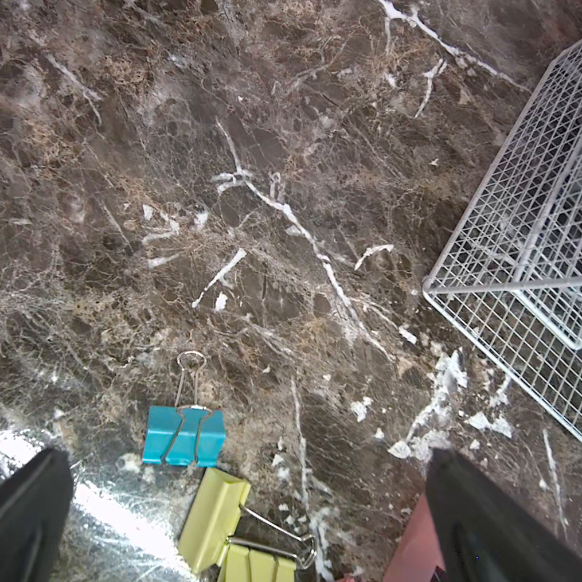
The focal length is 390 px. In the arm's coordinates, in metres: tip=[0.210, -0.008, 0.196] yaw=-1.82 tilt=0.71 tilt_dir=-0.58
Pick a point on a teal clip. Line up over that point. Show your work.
Teal clip: at (184, 436)
Spot straight below the gripper: (179, 381)
Gap right in the picture ≈ 0.002 m
Gap up in the picture ≈ -0.028 m
Picture right, in the arm's axes = (cos(yaw), sin(yaw)) = (cos(-1.82), sin(-1.82)) = (-0.247, -0.969)
Picture up, in the arm's axes = (-sin(yaw), cos(yaw)) = (0.969, -0.247)
Move = gap right × picture right + gap up × picture up = 0.002 × (-0.247, -0.969) + (-0.028) × (0.969, -0.247) = (-0.028, 0.005) m
Target = tip + move = (0.210, -0.008) + (-0.028, 0.005) = (0.182, -0.003) m
Length of the move = √((-0.028)² + 0.005²) = 0.028 m
Lined up already (within 0.02 m)? 0.028 ≥ 0.02, so no
